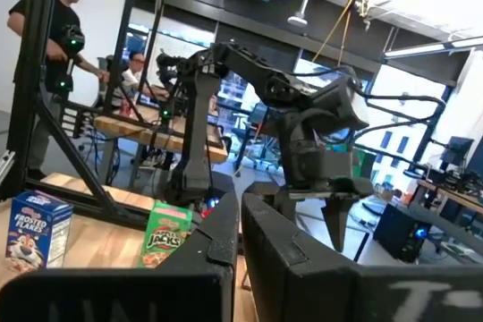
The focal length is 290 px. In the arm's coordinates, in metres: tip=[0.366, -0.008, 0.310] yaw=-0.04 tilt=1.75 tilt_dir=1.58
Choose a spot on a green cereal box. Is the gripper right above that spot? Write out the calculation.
Green cereal box: pixel (170, 218)
Spot straight below the gripper: below the picture
Gap right in the picture ≈ -0.043 m
Gap up in the picture ≈ 0.393 m
Picture right, in the arm's axes = (cos(yaw), sin(yaw)) = (cos(-0.04), sin(-0.04)) = (0.999, -0.040)
Picture up, in the arm's axes = (-sin(yaw), cos(yaw)) = (0.040, 0.999)
Move = gap right × picture right + gap up × picture up = -0.043 × (0.999, -0.040) + 0.393 × (0.040, 0.999) = (-0.027, 0.394) m
Target = tip + move = (0.366, -0.008) + (-0.027, 0.394) = (0.339, 0.386) m
Length of the move = √((-0.027)² + 0.394²) = 0.395 m
Lined up (within 0.02 m)? 0.395 ≥ 0.02, so no
